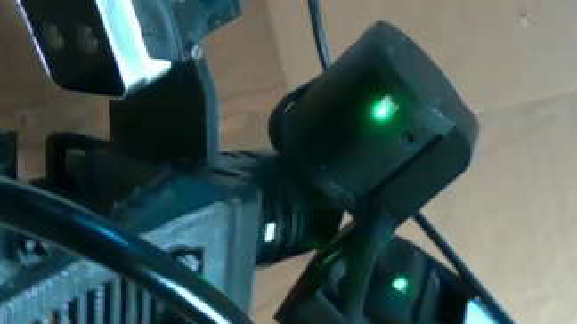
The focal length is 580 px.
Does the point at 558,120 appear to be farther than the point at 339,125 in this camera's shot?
Yes

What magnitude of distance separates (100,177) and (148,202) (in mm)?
46

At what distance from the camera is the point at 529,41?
31.97 inches

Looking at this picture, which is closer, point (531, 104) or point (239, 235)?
point (239, 235)

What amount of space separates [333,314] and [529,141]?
0.682 metres

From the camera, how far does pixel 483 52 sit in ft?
2.744

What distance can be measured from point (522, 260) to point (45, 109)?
691 millimetres

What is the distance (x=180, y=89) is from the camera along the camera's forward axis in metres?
0.203

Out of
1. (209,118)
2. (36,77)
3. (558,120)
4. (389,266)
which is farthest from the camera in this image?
(558,120)

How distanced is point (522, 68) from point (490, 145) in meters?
0.114

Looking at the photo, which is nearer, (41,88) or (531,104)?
(41,88)

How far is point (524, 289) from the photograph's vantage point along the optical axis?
85.9 centimetres

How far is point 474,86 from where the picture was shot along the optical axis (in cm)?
84.7

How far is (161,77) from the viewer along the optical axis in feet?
0.672

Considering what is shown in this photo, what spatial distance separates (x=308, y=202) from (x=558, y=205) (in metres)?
0.685

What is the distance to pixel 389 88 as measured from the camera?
0.702ft

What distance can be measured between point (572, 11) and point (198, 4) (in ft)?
2.414

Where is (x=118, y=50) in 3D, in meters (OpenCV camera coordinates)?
(-0.052, -0.033, 0.179)

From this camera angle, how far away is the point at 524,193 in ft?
2.765

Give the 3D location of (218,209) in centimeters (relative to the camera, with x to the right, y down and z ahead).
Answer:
(-1.9, 1.3, 15.6)

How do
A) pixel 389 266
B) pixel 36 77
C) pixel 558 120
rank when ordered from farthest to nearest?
pixel 558 120 → pixel 36 77 → pixel 389 266

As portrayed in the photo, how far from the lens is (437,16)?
0.852 m

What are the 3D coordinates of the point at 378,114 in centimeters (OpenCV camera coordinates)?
(3.3, -1.7, 21.8)
